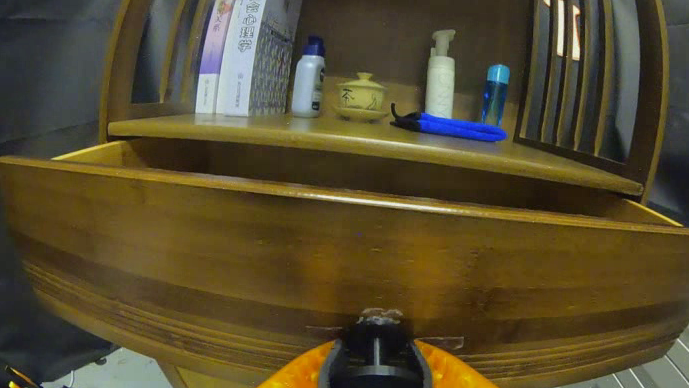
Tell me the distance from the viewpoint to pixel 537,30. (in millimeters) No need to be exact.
approx. 480 millimetres

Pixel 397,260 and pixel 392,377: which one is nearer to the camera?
pixel 392,377

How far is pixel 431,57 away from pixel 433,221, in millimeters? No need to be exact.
approx. 534 millimetres

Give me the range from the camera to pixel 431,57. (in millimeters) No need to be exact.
approx. 540 millimetres

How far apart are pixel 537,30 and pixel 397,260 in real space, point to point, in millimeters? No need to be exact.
approx. 639 millimetres

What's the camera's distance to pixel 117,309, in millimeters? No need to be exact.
approx. 149 millimetres

